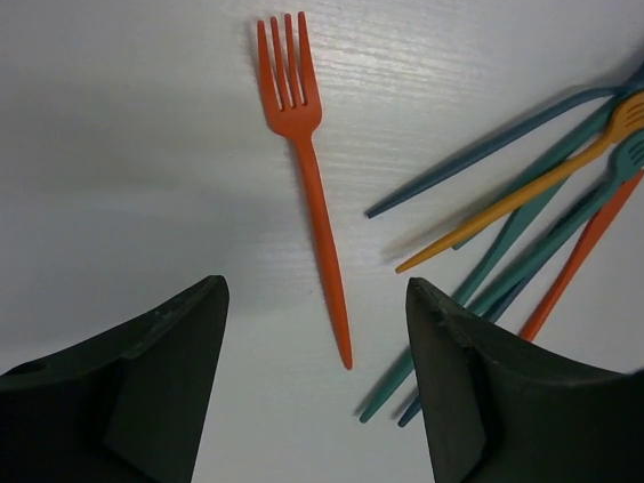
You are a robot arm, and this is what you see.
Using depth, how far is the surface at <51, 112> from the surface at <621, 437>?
Roughly 18.5 centimeters

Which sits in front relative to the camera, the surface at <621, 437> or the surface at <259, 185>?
The surface at <621, 437>

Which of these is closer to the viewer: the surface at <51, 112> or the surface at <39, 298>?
The surface at <51, 112>

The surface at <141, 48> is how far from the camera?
Roughly 16.0 centimeters

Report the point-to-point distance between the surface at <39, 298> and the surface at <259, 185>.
Roughly 10.3 centimeters

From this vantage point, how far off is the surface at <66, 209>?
Roughly 17.5 centimeters

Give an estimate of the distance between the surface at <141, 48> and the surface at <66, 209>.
Roughly 6.8 centimeters

